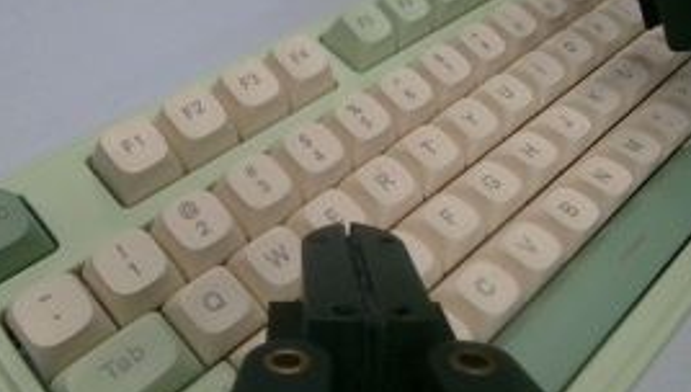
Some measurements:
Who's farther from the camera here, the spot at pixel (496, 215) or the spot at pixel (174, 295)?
the spot at pixel (496, 215)
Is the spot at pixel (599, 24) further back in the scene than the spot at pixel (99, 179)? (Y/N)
Y
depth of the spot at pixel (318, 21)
approximately 7.6 inches
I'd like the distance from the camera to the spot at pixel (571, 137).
approximately 6.9 inches
